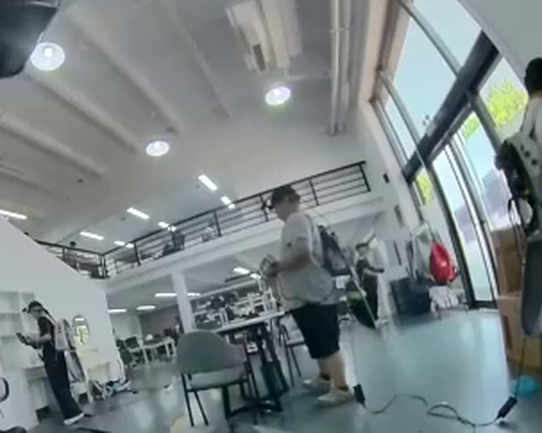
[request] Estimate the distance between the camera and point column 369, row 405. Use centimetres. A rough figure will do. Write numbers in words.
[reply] one hundred fifty-one centimetres
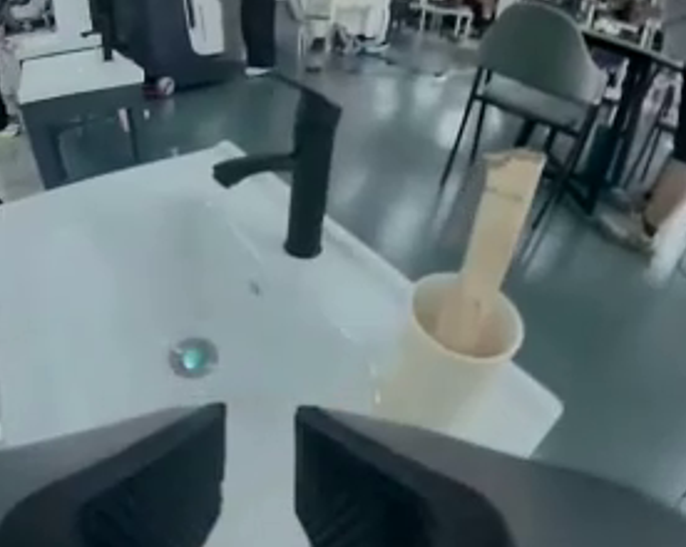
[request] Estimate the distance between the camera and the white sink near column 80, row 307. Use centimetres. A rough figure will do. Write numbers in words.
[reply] thirty-five centimetres
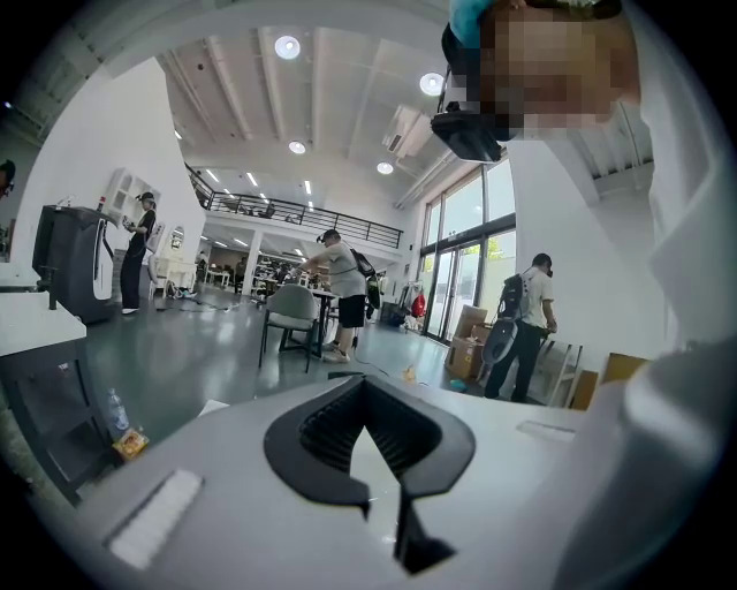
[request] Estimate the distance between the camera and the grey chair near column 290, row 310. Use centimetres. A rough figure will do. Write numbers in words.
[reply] one hundred thirty-seven centimetres
